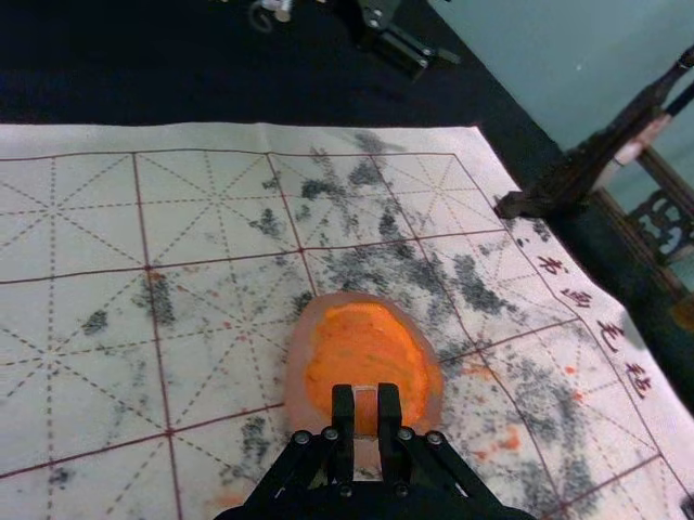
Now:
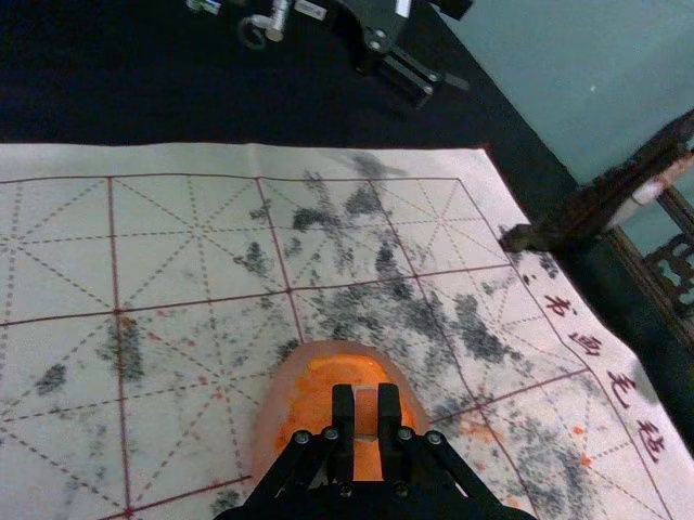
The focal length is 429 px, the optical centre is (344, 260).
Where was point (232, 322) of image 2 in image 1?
[251, 277]
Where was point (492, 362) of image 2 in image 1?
[490, 313]
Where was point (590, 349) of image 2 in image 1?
[581, 302]
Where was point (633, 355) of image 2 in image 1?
[621, 307]
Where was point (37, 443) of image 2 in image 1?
[87, 374]
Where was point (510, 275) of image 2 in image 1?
[504, 239]
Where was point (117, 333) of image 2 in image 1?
[149, 285]
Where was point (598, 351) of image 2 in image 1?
[588, 304]
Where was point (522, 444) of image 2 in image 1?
[518, 381]
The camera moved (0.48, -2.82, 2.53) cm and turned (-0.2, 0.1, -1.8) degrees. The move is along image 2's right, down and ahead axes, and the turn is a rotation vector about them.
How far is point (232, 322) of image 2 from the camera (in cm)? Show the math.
In image 1: (251, 277)
Lens distortion: small
With the camera's turn undone = (251, 277) rotated by (0.2, -0.1, 1.8) degrees = (250, 273)
Parallax in y = 273 - 322 = -49 px
Pixels from centre = 273 - 260 = 13 px
Depth = (focal length · move down - pixels from centre · move ahead) / parallax = (429 · (-2.82) - 13 · 2.53) / (-49) = (-1209.78 - 32.89) / (-49) = -1242.67 / (-49) = 25.4 cm
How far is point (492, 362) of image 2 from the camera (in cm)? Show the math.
In image 1: (490, 313)
Lens distortion: small
With the camera's turn undone = (490, 313) rotated by (0.2, -0.1, 1.8) degrees = (487, 316)
Parallax in y = 316 - 362 = -46 px
Pixels from centre = 316 - 260 = 56 px
Depth = (focal length · move down - pixels from centre · move ahead) / parallax = (429 · (-2.82) - 56 · 2.53) / (-46) = (-1209.78 - 141.68) / (-46) = -1351.46 / (-46) = 29.4 cm
